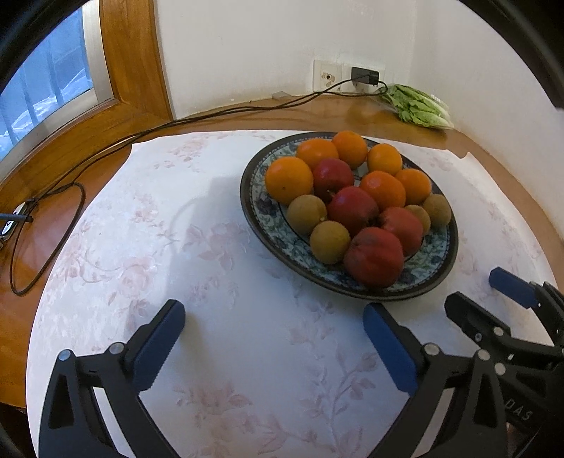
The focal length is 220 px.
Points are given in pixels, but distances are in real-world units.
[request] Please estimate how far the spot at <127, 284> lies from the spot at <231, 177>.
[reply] 12.8 cm.
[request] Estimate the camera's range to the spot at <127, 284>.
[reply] 12.1 cm.
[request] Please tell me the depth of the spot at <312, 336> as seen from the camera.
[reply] 10.5 cm.
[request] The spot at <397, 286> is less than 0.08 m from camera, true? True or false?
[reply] False.
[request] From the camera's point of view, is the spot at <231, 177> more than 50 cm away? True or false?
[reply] False.
